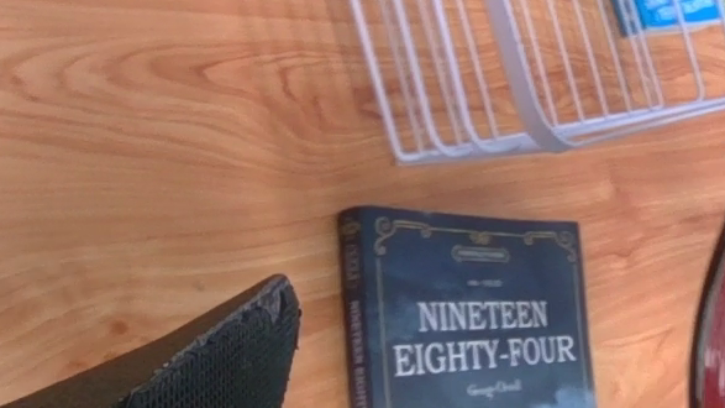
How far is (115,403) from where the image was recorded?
9.4 centimetres

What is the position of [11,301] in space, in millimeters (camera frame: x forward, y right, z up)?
(287, -112, -31)

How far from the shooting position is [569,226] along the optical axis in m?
0.439

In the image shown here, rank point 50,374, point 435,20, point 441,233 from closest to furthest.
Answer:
point 50,374, point 441,233, point 435,20

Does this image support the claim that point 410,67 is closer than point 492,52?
Yes

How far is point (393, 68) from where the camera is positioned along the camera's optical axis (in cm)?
42.2

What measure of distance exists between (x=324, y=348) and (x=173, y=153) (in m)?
0.102

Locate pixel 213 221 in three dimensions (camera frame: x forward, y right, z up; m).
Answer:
(0.338, -0.058, -0.007)

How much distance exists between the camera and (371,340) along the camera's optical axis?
1.156 feet

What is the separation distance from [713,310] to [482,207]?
10.99 inches

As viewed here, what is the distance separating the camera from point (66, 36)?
0.318 m

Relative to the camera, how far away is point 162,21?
1.130 ft

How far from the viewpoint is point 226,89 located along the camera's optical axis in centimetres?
35.6

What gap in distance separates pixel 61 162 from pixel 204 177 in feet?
0.177

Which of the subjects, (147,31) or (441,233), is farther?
(441,233)

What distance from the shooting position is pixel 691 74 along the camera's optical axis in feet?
2.108

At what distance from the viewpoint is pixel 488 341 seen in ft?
1.288

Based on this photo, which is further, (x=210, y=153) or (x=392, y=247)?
(x=392, y=247)

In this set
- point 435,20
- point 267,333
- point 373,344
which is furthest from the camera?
point 435,20

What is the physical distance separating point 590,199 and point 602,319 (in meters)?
0.078

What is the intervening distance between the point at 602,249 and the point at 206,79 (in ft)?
0.914

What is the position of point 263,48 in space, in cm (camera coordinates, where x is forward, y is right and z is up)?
(37.3, -4.2, 6.9)
